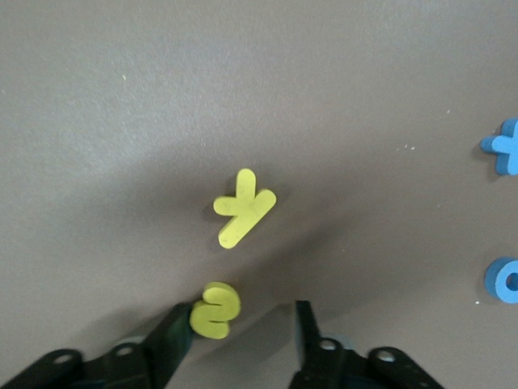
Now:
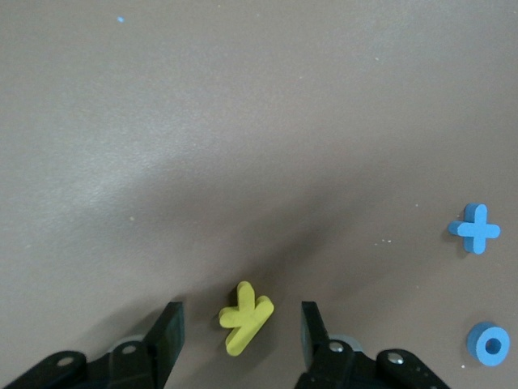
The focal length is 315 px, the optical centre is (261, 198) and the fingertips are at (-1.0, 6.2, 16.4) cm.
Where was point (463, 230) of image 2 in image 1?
[498, 145]
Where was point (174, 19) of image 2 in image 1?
out of view
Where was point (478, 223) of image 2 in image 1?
[516, 138]
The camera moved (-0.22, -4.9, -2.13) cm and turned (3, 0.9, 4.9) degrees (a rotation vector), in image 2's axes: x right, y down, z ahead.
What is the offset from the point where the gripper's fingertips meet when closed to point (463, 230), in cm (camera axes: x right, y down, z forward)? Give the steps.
In image 1: (498, 145)
Lens distortion: small
With the camera's turn undone = (498, 145) rotated by (-3, -0.9, -4.9) degrees = (484, 143)
Shift in y = 143 - 230 = -87 px
Pixels from centre = 143 - 198 = -55 px
Depth = (focal length * move down - pixels from centre * move ahead) / shift = (315 * (-4.9) - (-55) * (-2.13)) / (-87) = (-1543.5 - 117.15) / (-87) = -1660.65 / (-87) = 19.1 cm
Right of the camera ≈ 12.4 cm
Down from the camera ≈ 2.0 cm
From the fingertips = (right, down, depth) - fingertips = (12.4, 2.0, 19.1) - (-1.0, 6.2, 16.4) = (13.4, -4.2, 2.7) cm
Between the fingers? no
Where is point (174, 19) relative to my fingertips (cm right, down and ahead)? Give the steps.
In image 1: out of view, so can't triangulate
Estimated depth ≈ 15.8 cm
Right of the camera = (x - centre x) * depth / focal length = (174 - 261) * 15.8 / 315 = -4.4 cm
Down from the camera = (y - centre y) * depth / focal length = (19 - 198) * 15.8 / 315 = -9.0 cm
From the fingertips = (right, down, depth) - fingertips = (-4.4, -9.0, 15.8) - (-1.0, 6.2, 16.4) = (-3.4, -15.2, -0.6) cm
Between the fingers? no
